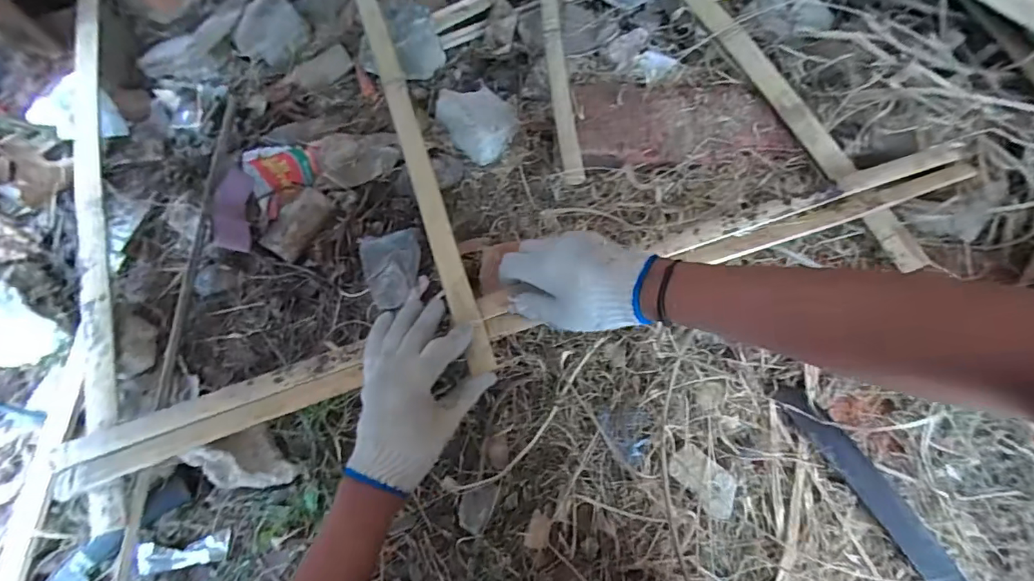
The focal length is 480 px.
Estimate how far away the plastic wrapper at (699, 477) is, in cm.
48.0
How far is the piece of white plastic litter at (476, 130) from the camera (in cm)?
65.2
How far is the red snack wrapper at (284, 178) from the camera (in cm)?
63.3
